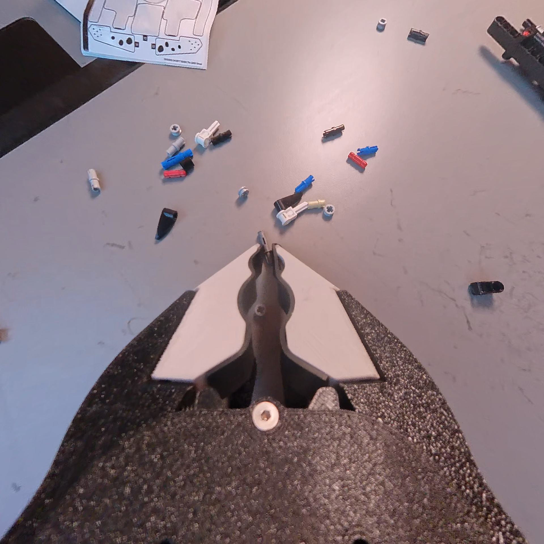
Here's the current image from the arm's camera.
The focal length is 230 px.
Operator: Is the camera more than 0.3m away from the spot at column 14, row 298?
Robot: no
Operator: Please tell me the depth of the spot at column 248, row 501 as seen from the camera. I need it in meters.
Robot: 0.040m
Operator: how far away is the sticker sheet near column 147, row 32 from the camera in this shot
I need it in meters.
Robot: 0.186m
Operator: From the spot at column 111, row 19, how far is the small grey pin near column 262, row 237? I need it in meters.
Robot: 0.222m
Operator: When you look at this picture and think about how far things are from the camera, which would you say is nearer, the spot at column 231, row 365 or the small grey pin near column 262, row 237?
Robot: the spot at column 231, row 365
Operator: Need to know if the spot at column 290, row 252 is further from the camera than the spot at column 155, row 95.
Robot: no
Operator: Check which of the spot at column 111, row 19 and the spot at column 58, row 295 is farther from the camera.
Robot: the spot at column 111, row 19
